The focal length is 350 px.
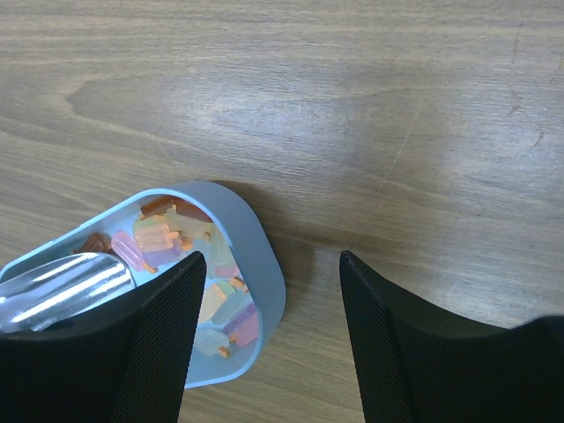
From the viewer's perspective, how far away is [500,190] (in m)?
0.15

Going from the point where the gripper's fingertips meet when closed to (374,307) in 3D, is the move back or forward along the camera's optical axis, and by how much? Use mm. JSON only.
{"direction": "back", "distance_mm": 61}

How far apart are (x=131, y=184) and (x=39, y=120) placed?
86 millimetres

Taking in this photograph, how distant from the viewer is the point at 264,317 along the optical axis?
15.9 cm

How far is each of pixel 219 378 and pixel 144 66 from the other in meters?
0.18

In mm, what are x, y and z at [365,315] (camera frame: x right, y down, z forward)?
(24, 30, 100)

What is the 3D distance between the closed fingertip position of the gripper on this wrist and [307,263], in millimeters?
46

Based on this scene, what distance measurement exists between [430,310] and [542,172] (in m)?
0.10

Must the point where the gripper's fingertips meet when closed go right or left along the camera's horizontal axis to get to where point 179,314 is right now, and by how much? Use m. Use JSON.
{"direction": "left", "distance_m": 0.028}

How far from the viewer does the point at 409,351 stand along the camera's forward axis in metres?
0.06

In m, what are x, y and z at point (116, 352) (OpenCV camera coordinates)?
(-0.035, 0.029, 0.072)

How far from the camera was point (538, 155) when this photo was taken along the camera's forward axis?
5.67 inches

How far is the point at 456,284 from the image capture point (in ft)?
0.55

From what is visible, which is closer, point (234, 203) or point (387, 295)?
point (387, 295)

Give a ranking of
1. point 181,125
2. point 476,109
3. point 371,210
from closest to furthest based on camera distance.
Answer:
point 476,109 → point 371,210 → point 181,125

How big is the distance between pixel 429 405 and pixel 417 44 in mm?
144

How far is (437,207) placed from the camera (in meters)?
0.16

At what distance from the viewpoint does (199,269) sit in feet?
0.45

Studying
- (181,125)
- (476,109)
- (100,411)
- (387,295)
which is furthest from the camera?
(181,125)

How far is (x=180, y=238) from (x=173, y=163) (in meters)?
0.04

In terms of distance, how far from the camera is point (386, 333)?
7.9 centimetres

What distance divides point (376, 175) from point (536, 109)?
0.228 feet

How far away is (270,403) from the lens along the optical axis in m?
0.22

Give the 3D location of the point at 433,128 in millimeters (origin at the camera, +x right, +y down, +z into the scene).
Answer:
(67, -38, 155)

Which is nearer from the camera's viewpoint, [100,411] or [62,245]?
[100,411]

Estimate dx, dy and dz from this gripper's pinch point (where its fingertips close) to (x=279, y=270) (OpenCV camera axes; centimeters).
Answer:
(0.4, 1.1, 3.7)

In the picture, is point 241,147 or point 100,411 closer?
point 100,411
